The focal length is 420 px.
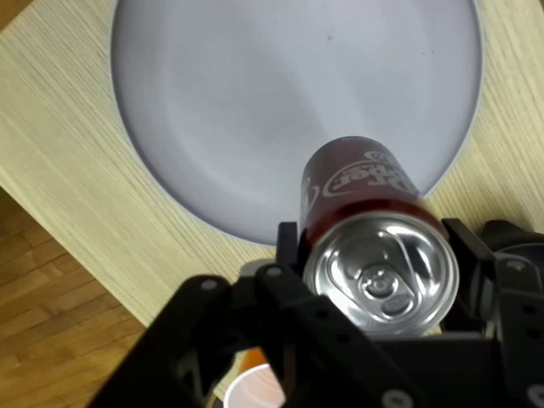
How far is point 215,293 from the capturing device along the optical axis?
0.372 feet

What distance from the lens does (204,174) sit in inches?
13.56

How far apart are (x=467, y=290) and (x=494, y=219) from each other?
231 mm

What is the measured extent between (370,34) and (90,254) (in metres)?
0.310

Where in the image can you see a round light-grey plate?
[268, 113]

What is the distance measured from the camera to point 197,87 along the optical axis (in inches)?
12.45

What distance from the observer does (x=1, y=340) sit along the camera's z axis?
1463 millimetres

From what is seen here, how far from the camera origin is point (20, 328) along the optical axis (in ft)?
4.682

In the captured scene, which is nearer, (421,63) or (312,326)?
(312,326)

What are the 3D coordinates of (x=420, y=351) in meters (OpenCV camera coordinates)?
(0.034, 0.034, 0.093)

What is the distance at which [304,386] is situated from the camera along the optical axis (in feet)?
0.281

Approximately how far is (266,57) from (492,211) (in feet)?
0.723

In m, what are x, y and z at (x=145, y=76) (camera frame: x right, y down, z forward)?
(-0.093, -0.095, 0.314)

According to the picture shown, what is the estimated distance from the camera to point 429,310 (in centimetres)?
14.2

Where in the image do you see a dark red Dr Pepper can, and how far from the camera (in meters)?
(355, 175), 0.164 meters

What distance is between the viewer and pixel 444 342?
96mm

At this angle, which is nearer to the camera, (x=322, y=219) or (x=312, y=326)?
(x=312, y=326)

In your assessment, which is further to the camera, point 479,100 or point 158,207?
point 158,207

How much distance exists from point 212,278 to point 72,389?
1.708 m
